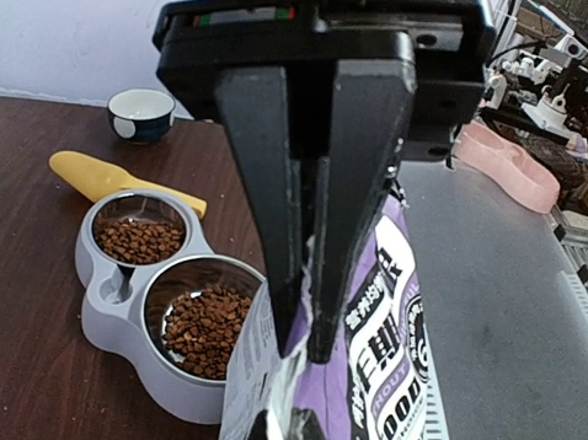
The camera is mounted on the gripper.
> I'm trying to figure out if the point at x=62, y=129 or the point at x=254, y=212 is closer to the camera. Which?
the point at x=254, y=212
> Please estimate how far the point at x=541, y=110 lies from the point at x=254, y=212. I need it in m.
roughly 1.395 m
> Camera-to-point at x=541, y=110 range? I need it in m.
roughly 1.169 m
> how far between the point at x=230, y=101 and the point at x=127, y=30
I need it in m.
roughly 0.721 m
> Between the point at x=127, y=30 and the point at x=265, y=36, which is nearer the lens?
the point at x=265, y=36
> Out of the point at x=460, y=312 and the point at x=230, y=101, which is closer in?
the point at x=230, y=101
